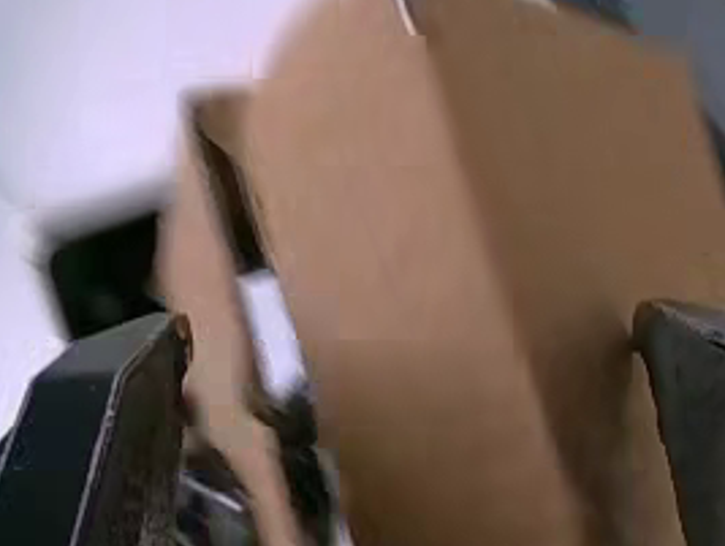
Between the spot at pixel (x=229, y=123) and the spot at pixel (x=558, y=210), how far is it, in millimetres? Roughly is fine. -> 43 millimetres or so.
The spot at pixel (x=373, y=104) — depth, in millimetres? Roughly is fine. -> The depth is 99 millimetres.
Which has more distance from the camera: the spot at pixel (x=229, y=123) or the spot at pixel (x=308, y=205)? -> The spot at pixel (x=229, y=123) is the farther one.
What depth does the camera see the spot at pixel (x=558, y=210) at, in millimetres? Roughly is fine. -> 103 millimetres or so.
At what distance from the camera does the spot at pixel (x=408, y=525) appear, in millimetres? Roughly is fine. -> Approximately 97 millimetres.
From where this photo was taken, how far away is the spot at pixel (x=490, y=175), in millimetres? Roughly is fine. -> It's about 96 millimetres away.
